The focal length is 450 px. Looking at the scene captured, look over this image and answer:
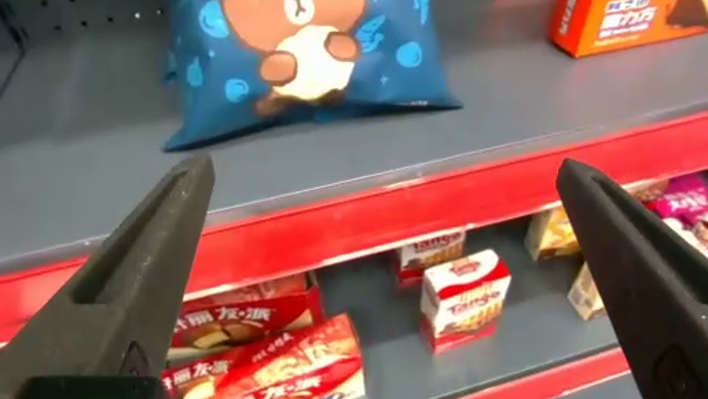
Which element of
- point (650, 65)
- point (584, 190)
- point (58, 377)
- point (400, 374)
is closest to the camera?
point (58, 377)

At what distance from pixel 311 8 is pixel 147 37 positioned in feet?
0.839

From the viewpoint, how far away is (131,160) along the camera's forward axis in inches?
12.17

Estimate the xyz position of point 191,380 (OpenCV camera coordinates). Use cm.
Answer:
(-17.7, 19.7, 50.1)

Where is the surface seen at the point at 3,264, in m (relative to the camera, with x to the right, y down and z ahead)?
(-0.196, 0.036, 0.255)

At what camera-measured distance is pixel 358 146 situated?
0.978 feet

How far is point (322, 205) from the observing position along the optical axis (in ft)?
0.885

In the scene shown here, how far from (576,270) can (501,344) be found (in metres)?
0.173

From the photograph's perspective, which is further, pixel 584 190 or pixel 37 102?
pixel 37 102

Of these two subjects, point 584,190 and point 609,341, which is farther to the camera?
point 609,341

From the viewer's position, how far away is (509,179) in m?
0.291

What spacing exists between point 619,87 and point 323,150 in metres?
0.220

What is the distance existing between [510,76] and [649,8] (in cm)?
11.9

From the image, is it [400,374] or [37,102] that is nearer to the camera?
[37,102]

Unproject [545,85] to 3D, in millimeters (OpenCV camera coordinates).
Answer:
(142, -85, 331)

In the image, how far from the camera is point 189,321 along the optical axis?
57.6 cm

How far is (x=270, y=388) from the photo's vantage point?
500 millimetres

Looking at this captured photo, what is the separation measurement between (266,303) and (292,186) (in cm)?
33.8

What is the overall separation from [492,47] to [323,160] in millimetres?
192

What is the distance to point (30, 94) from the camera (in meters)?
0.380

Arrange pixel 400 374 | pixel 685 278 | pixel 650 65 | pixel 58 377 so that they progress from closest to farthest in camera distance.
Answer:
pixel 58 377 → pixel 685 278 → pixel 650 65 → pixel 400 374

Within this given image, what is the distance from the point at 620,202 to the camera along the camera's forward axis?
3.99 inches

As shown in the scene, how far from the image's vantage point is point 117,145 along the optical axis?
32.2cm
